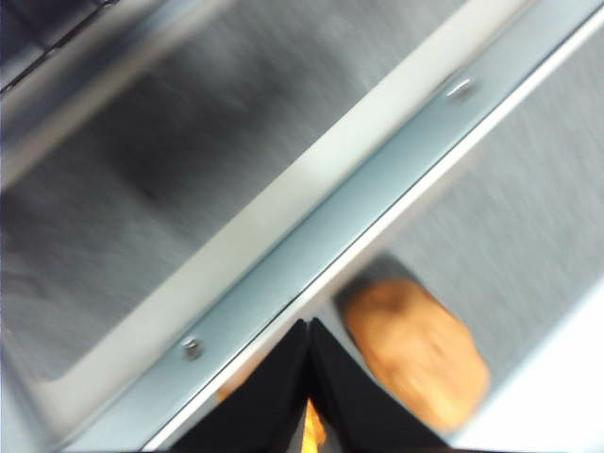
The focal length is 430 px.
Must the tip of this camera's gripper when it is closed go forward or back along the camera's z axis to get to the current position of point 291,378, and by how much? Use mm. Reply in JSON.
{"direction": "back", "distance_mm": 32}

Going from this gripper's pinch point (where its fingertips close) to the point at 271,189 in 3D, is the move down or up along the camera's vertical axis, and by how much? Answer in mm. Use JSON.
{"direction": "up", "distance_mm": 53}

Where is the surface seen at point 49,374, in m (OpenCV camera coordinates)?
(-0.149, 0.085, 0.247)

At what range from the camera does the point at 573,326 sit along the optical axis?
1.006ft

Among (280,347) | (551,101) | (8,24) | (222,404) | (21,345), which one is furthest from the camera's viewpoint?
(551,101)

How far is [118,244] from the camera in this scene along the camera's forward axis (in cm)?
25.0

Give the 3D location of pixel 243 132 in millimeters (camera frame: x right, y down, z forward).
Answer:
(-40, -57, 258)

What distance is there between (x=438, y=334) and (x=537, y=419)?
140 mm

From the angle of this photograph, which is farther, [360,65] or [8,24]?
[360,65]

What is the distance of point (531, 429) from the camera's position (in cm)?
30.6

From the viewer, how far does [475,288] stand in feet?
0.955

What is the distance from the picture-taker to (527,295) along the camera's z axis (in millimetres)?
298

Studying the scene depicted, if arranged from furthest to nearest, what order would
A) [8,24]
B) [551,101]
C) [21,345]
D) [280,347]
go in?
[551,101] → [21,345] → [8,24] → [280,347]

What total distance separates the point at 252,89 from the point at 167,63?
0.164ft

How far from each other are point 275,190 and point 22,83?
0.140m

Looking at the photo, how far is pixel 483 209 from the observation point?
11.37 inches

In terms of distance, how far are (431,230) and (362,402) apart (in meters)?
0.220

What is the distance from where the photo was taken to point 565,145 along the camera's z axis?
0.296m

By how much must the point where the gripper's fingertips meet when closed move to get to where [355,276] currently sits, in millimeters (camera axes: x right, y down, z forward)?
(29, 3, 153)

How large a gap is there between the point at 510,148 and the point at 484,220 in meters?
0.051

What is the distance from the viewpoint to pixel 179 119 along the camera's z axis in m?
0.252

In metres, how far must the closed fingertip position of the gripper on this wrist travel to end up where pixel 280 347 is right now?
0.022

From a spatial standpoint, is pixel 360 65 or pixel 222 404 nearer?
pixel 222 404

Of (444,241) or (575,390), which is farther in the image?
(575,390)

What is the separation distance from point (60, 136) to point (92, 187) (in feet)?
0.107

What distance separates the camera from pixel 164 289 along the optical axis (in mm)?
255

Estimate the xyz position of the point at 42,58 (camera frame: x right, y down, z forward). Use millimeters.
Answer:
(-132, -84, 213)
